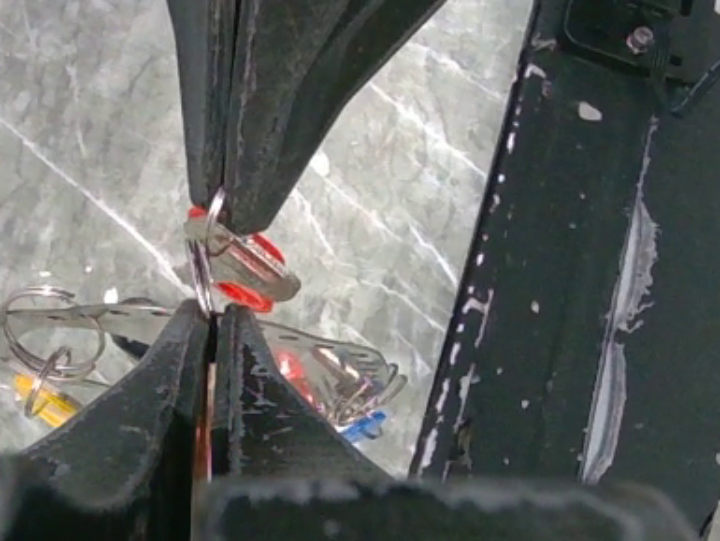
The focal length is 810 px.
Input: Can you tell how far point (440, 472) is from the camera?
Output: 322 millimetres
Input: Let me know the depth of point (154, 173).
Output: 337 millimetres
Input: Give me the depth of point (440, 465).
Output: 323 millimetres
Input: how far away is point (367, 395) from the camera in this shot
Output: 321 millimetres
Input: Where along the depth axis is point (659, 197), counting from the camera?
Output: 377 millimetres
Input: Could you estimate how far point (169, 148) is from the camera?
Output: 342 millimetres
